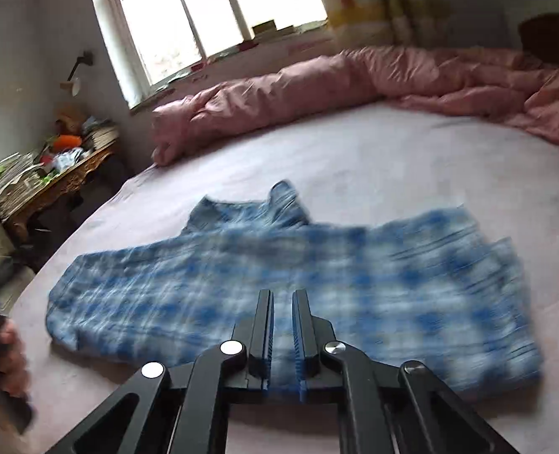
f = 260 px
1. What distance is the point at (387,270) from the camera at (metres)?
~0.212 m
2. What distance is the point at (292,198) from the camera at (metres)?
~0.346 m
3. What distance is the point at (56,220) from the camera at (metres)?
~1.204 m
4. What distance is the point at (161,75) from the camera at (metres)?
~1.310 m
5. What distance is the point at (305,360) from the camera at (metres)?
~0.072 m
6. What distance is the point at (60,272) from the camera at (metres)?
~0.490 m
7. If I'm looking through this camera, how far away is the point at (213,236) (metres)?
~0.285 m
